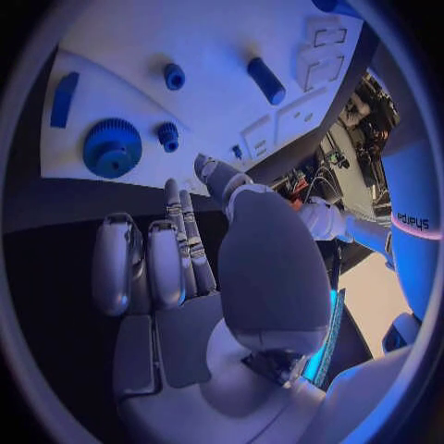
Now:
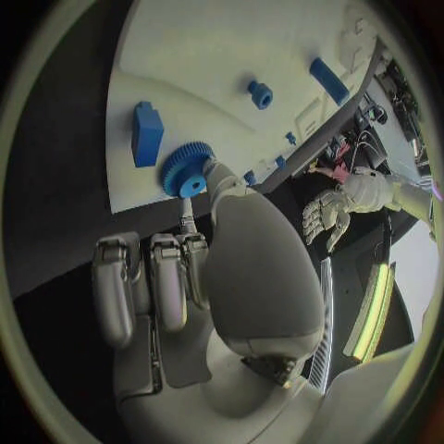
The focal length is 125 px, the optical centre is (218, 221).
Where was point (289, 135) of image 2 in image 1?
[235, 148]
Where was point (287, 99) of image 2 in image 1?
[223, 98]
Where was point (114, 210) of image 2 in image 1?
[43, 174]
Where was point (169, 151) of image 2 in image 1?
[90, 123]
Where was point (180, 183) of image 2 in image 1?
[96, 159]
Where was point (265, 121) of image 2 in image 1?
[197, 118]
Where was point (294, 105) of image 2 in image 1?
[236, 111]
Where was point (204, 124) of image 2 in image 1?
[125, 103]
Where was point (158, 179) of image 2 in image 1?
[81, 151]
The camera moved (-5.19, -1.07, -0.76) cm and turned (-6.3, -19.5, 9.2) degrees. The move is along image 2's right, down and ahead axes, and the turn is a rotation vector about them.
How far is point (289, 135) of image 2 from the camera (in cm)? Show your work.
Match in image 1: (235, 148)
Lens distortion: too large to triangulate
Depth by eye ≈ 18.5 cm
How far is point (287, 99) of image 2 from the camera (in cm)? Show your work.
Match in image 1: (223, 98)
Lens distortion: too large to triangulate
Depth by eye ≈ 9.6 cm
